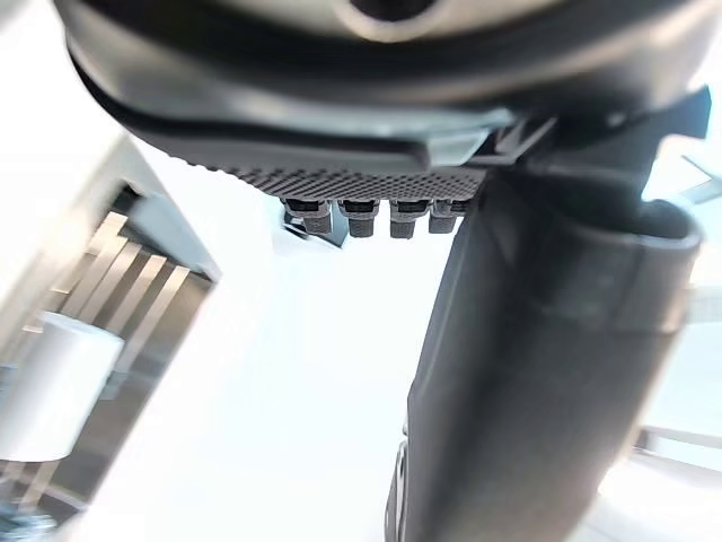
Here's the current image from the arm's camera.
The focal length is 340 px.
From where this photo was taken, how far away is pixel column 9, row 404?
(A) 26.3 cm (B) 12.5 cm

A

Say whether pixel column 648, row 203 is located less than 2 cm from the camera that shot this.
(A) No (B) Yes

A

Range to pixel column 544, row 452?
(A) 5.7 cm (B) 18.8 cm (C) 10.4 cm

A

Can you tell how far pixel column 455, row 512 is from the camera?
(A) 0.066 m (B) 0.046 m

A

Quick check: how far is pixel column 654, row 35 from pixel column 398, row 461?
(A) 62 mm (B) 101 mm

B

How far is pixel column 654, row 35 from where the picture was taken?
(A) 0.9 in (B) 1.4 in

B

